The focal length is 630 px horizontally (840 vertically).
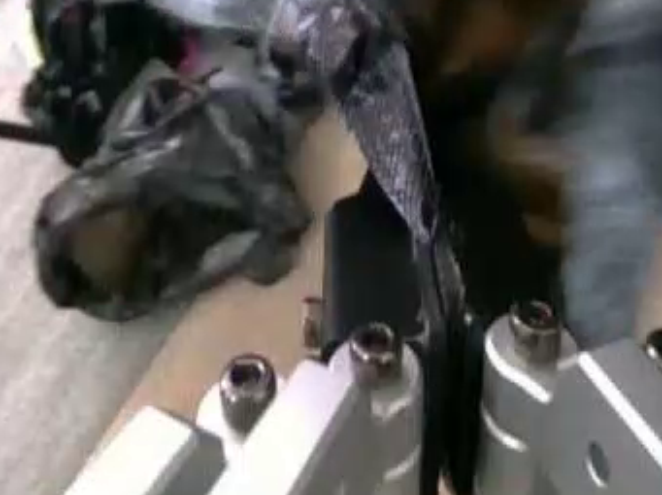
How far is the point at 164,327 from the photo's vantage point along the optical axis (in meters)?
0.830

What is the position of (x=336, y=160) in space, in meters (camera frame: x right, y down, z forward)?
(0.008, -0.083, 0.780)

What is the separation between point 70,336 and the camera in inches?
35.66

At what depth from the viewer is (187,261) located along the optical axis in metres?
0.791

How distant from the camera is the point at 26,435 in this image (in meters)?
0.883

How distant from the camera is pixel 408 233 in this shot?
112mm

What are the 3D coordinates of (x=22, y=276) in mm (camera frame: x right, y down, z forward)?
(-487, 33, 1001)

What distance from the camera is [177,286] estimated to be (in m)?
0.793

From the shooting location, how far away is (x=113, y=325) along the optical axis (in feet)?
2.869

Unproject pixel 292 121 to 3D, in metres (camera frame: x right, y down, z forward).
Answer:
(-0.049, -0.121, 0.791)

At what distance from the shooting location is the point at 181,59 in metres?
0.940

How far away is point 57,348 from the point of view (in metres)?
0.913
